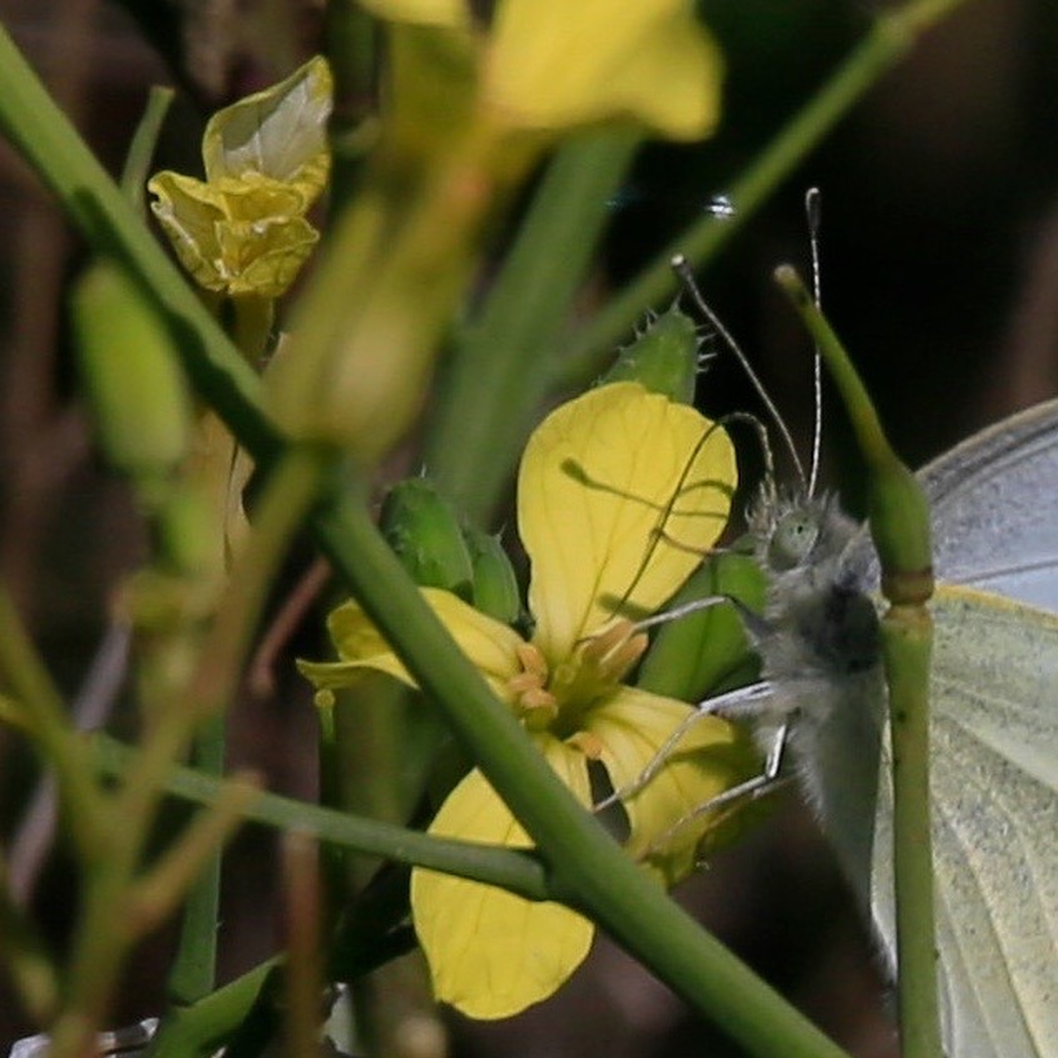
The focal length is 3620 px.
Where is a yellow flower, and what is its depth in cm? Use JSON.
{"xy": [569, 676], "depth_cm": 13.0}
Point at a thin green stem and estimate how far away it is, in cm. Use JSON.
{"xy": [909, 721], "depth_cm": 11.1}
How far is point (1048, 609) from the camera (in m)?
0.152
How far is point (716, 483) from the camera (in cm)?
13.4
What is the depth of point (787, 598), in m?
0.146
